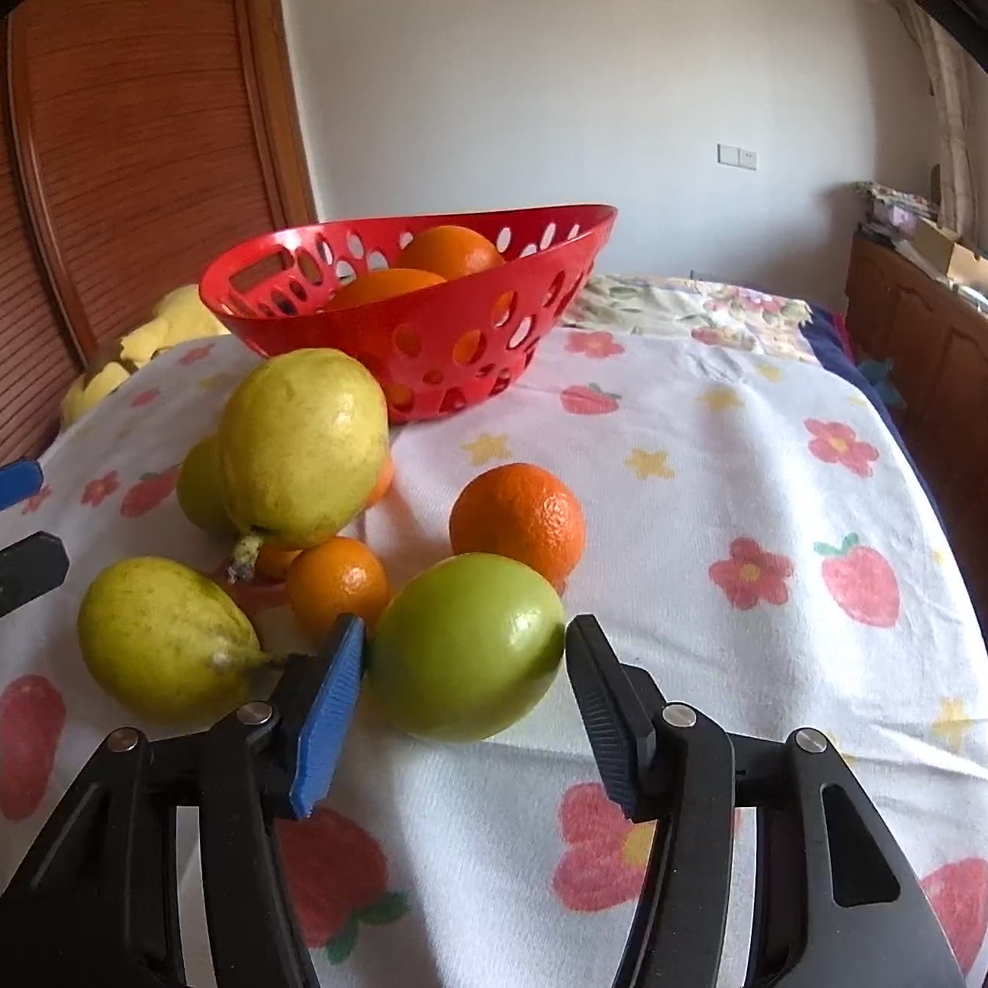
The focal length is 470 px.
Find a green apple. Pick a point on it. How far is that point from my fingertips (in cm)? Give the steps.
Where the fingertips would meet: at (469, 632), depth ≈ 12.9 cm
Green apple: at (467, 647), depth ≈ 10.2 cm
Ahead = object depth - fingertip depth = 10.2 - 12.9 = -2.7 cm
Right of the fingertips ≈ -0.1 cm
Down from the fingertips ≈ -0.4 cm
Total distance = √(ahead² + right² + down²) = √((-2.7)² + (-0.1)² + (-0.4)²) = 2.7 cm
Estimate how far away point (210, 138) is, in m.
0.74
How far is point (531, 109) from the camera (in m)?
1.37
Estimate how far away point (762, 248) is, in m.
1.46
